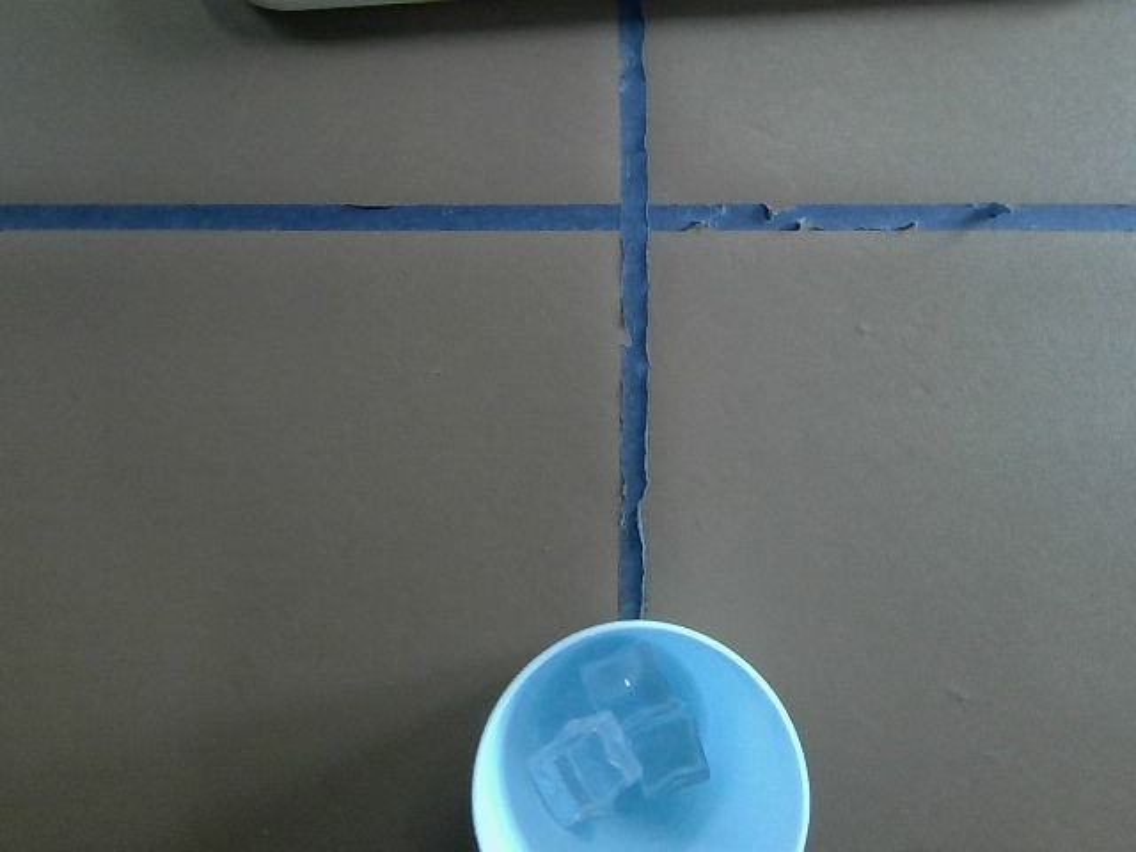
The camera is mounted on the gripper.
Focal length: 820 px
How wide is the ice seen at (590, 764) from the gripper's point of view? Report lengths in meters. Best guess: 0.031 m.
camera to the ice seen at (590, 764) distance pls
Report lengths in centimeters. Roughly 25.9 cm from the viewpoint.
